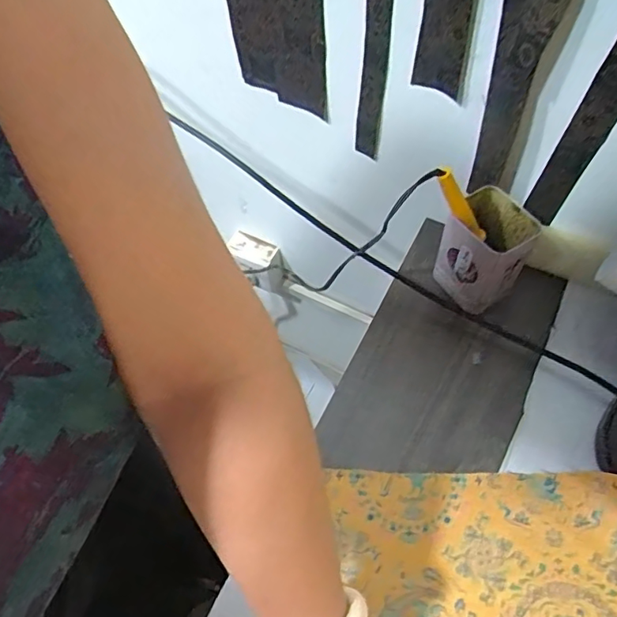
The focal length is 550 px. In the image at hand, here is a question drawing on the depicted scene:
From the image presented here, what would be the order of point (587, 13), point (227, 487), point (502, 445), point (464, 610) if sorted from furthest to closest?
point (502, 445) → point (464, 610) → point (587, 13) → point (227, 487)

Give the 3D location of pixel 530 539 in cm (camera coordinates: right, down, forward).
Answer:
(19.6, 20.3, 48.0)

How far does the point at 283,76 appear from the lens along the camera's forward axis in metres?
0.572

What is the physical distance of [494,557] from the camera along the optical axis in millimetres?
473

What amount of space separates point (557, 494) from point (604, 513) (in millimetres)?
40

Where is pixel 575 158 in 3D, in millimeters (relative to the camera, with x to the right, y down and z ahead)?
(255, -143, 520)

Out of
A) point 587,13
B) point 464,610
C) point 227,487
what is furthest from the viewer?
point 464,610

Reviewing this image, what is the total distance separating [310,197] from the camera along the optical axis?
724 mm

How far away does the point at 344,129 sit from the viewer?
23.31 inches

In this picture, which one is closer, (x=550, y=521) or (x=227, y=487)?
(x=227, y=487)

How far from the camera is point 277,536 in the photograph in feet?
0.922

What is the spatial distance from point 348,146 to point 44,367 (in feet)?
1.601

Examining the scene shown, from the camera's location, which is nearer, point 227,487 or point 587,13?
point 227,487

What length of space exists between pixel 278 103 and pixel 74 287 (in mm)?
485

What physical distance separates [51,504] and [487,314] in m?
0.451

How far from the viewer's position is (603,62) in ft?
1.421

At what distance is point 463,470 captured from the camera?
1.692 feet

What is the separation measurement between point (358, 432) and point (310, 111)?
344 millimetres

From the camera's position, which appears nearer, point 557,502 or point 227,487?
point 227,487

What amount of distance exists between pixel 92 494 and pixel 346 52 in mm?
424

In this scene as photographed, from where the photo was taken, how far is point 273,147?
676mm

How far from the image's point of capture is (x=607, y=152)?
50.1cm

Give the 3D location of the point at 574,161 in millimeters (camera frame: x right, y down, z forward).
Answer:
(255, -141, 522)
